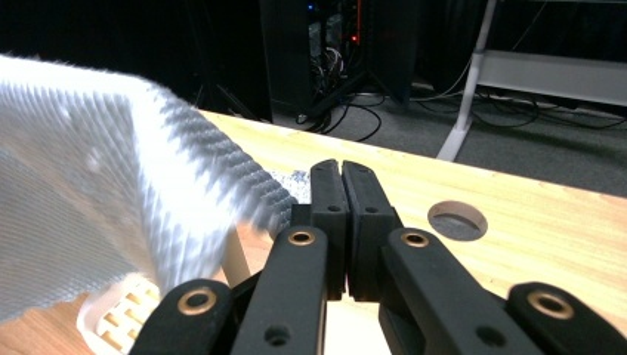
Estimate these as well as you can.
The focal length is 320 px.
How far is the surface at x=442, y=77 from me, looking through this camera?
Answer:
About 171.0 cm from the camera.
Need the camera-distance difference: the surface at x=139, y=43 minus the surface at x=283, y=138.
Answer:
Looks like 77.0 cm.
Which one's nearer, the surface at x=438, y=52 or the surface at x=218, y=212?
Answer:
The nearer one is the surface at x=218, y=212.
Which object has the greater depth, the surface at x=238, y=193 or the surface at x=407, y=176?
Answer:
The surface at x=407, y=176, I'd say.
The surface at x=407, y=176 and the surface at x=283, y=138: distance?
Answer:
The distance is about 16.7 cm.
Kindly provide the distance between the surface at x=438, y=52 and the surface at x=139, y=43.
Answer:
The distance is about 138.3 cm.
